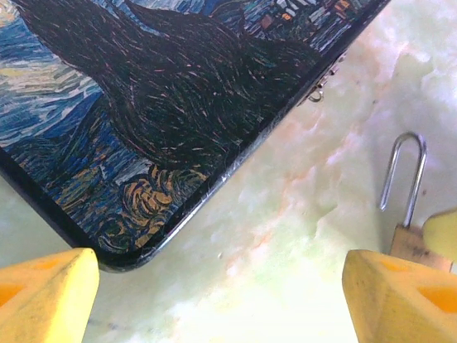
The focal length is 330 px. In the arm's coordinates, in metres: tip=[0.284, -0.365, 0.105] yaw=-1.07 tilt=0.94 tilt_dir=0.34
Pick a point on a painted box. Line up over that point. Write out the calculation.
Painted box: at (158, 70)
Where the gripper would land: (183, 263)
Gap right in the image: about -0.023 m
Gap up in the image: about 0.060 m
Image right, in the arm's axes = (cos(yaw), sin(yaw)) = (cos(-1.07), sin(-1.07)) = (0.480, -0.877)
Image up, in the arm's axes = (-sin(yaw), cos(yaw)) = (0.877, 0.480)
Move = gap right * image right + gap up * image up = -0.023 * (0.480, -0.877) + 0.060 * (0.877, 0.480) = (0.042, 0.049) m
Target = tip + move = (0.284, -0.365) + (0.042, 0.049) = (0.326, -0.316) m
Distance to move = sqrt(0.042^2 + 0.049^2) = 0.065 m
Lined up before moving (within 0.02 m)? 0.065 >= 0.02, so no
